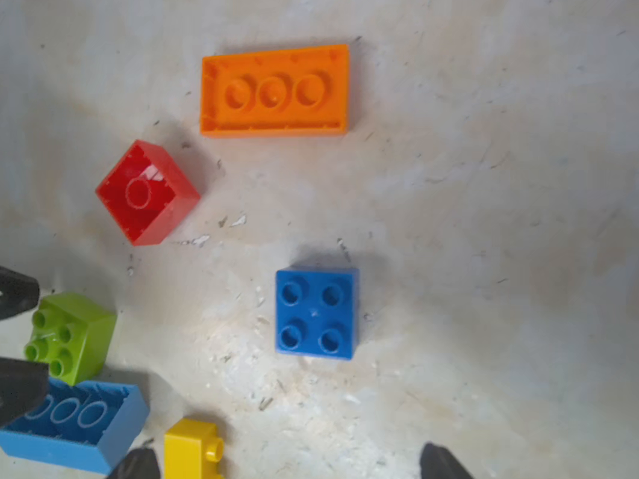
Distance from the end of the fingers to the blue brick near (x=316, y=295), please.
approximately 69 mm

